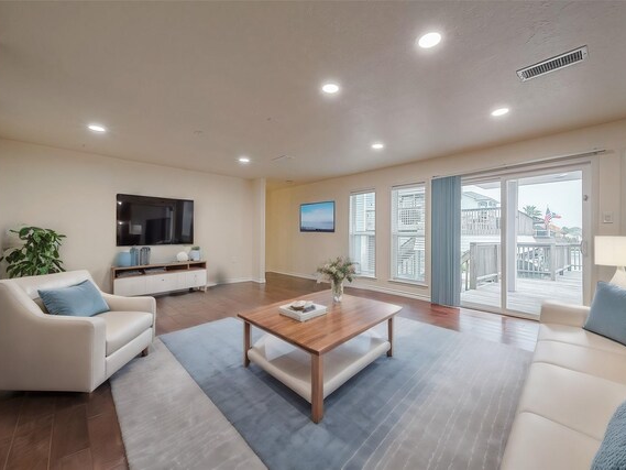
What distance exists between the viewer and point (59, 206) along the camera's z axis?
424 cm

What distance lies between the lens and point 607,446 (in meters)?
0.67

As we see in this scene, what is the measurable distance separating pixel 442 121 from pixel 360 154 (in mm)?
1517

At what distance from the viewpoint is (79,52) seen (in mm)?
1945

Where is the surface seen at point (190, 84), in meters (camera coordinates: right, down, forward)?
(-1.06, -1.32, 2.32)

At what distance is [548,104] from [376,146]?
1.95m

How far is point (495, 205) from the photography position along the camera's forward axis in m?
3.86

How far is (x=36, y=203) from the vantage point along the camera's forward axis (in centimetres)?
407

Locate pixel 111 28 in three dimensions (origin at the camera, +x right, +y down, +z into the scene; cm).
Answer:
(-128, -132, 171)

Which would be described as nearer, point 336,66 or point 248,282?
point 336,66

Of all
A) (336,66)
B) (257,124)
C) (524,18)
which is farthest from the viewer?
(257,124)

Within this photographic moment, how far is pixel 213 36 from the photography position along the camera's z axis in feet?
5.74

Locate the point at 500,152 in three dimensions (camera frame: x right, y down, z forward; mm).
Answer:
(2720, -1195, 3653)

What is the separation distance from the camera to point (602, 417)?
1.05 m

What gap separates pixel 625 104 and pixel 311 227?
5.28m

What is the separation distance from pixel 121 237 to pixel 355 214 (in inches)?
178

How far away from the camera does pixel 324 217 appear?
6.29m

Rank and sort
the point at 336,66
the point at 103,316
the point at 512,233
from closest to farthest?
the point at 336,66, the point at 103,316, the point at 512,233

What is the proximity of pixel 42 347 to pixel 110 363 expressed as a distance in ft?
1.36

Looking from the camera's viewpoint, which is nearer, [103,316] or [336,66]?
[336,66]

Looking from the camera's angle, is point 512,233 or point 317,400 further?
point 512,233

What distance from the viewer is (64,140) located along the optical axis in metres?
3.89

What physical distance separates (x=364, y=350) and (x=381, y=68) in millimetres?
2311
